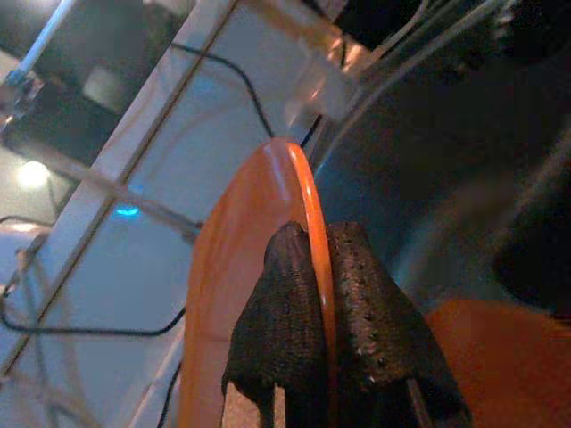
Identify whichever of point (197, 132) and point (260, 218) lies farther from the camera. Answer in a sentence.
The more distant is point (197, 132).

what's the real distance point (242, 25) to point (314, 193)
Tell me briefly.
Roughly 51.1 cm in a straight line.

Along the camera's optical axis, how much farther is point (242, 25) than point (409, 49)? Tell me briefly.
Around 16.2 cm, I think.

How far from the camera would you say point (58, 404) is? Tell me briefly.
Close to 44.1 cm.

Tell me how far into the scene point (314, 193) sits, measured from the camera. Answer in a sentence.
It's about 9.1 cm away.

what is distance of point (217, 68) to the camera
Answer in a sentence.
The camera is 51.1 cm from point (217, 68).

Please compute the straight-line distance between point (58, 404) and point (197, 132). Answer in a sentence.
My estimate is 38.4 cm.

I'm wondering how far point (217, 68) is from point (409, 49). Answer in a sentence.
My estimate is 27.2 cm.

